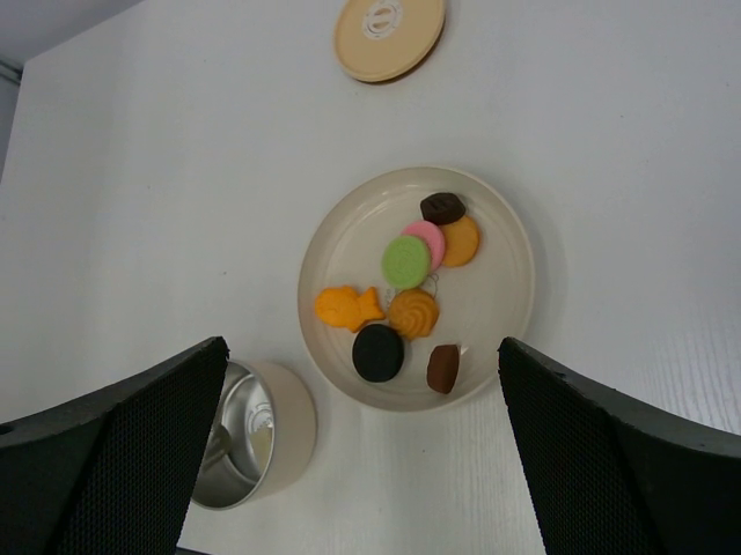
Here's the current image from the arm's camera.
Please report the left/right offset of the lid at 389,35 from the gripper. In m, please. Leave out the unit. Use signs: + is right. +0.023
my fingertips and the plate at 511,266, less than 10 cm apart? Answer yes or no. No
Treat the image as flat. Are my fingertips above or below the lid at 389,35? Below
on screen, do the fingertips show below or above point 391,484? Above
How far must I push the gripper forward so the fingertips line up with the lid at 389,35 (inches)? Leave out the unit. 15.0
